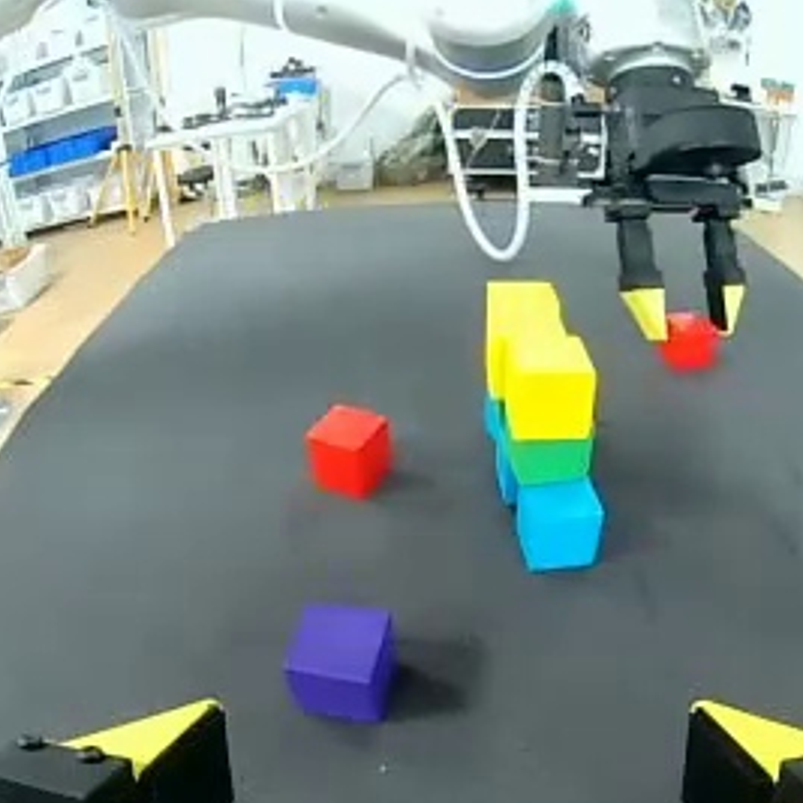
[INFO] sensor-to-loose red cube @ x=347, y=449 distance: 288 mm
[INFO] estimated depth of the purple cube @ x=344, y=657: 200 mm
[INFO] true width of the loose red cube @ x=347, y=449: 41 mm
[INFO] line length the purple cube @ x=344, y=657 to the loose red cube @ x=347, y=449: 116 mm
